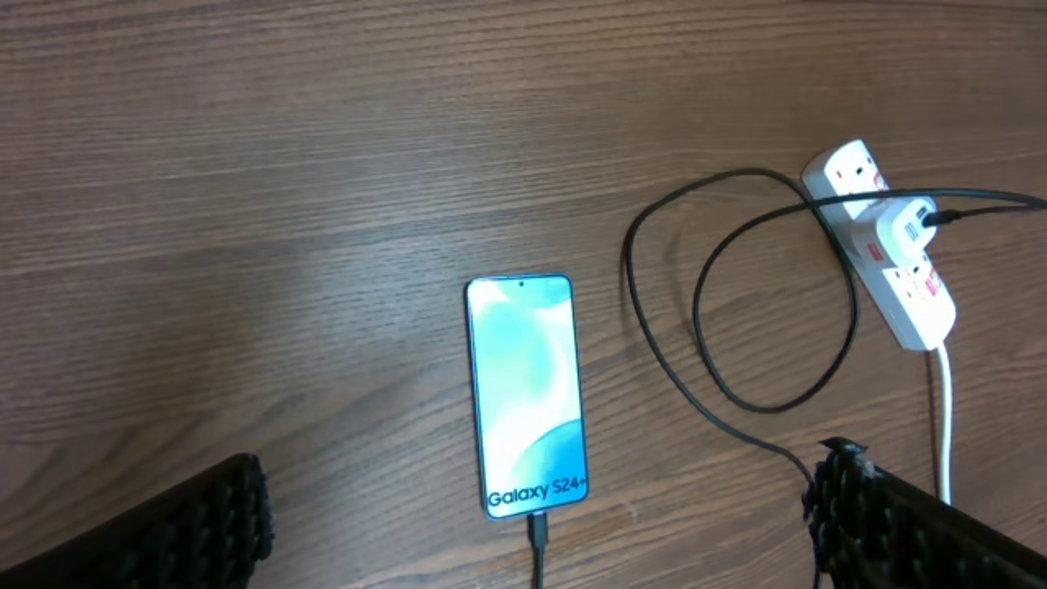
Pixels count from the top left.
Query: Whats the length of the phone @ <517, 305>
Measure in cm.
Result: Best guess, 15.6 cm.
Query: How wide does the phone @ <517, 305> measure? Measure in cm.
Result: Around 7.4 cm, I'd say.
